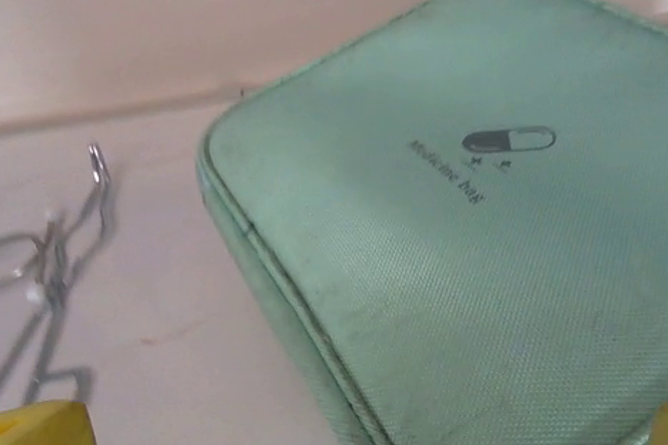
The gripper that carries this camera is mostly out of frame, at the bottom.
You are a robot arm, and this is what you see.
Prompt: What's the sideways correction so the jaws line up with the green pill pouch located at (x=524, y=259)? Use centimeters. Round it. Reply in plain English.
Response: The lateral move that lines the hand up with the green pill pouch located at (x=524, y=259) is 6cm right.

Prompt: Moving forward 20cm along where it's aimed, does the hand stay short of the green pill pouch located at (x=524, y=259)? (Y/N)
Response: N

